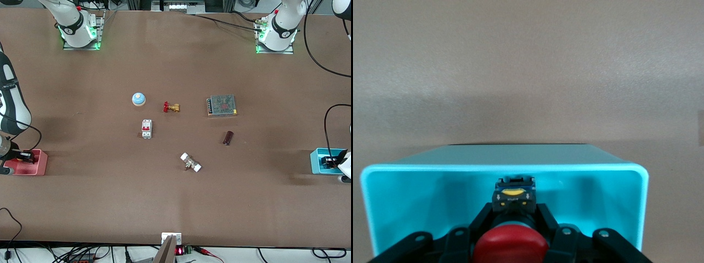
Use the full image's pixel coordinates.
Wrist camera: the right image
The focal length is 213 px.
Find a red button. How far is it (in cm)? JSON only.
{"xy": [510, 245], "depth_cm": 9.5}
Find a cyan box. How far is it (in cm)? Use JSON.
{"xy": [408, 189], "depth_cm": 13.2}
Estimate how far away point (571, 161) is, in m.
0.110
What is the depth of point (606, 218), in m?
0.153
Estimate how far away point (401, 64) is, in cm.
16.2
